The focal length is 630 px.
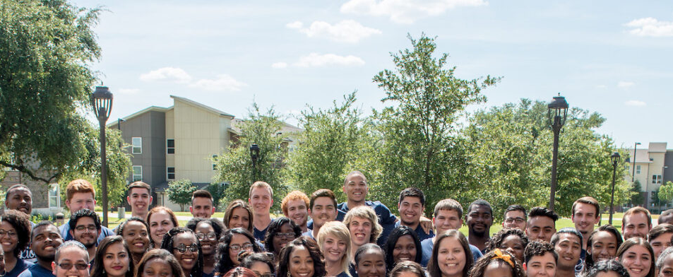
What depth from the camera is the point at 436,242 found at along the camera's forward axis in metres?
4.93

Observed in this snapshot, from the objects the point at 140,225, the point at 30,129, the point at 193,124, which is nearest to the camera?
the point at 140,225

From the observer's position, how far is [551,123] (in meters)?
13.4

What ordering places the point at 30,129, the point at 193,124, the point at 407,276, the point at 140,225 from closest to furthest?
the point at 407,276
the point at 140,225
the point at 30,129
the point at 193,124

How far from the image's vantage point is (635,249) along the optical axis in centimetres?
461

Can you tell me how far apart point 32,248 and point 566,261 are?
4.48 m

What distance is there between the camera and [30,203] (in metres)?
6.96

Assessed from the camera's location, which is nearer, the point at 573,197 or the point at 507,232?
the point at 507,232

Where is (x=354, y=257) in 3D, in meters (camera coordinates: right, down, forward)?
(0.14, 0.97, 5.12)

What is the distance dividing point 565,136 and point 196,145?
3595 centimetres

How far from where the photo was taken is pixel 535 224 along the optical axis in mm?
6421

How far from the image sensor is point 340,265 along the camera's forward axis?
523cm

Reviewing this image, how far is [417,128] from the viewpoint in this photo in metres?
14.0

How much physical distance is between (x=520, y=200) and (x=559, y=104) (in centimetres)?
997

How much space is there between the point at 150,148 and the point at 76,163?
3696cm

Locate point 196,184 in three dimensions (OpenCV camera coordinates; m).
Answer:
(-12.61, 4.20, 56.30)

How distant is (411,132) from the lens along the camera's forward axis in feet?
46.0

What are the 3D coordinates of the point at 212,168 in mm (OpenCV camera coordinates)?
(-11264, 2753, 56697)

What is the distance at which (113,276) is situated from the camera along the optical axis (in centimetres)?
464

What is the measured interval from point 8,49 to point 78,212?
1613cm

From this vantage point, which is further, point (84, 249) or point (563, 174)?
point (563, 174)

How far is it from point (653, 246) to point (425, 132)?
8.53m

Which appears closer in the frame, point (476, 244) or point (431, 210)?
point (476, 244)
